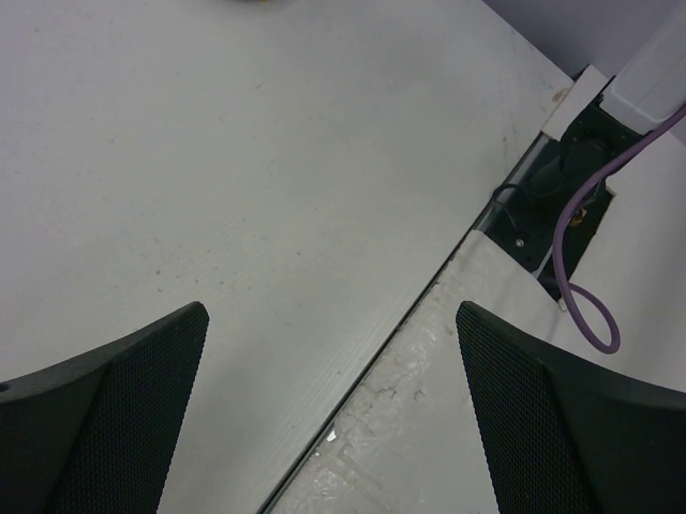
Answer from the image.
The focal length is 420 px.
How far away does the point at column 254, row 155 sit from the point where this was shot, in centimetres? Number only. 41.4
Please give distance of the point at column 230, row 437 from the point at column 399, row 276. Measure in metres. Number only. 0.209
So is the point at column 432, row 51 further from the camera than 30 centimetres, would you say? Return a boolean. True
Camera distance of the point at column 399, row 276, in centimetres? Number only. 41.7
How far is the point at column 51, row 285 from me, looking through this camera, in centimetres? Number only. 32.0
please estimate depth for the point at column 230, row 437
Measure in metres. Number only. 0.321
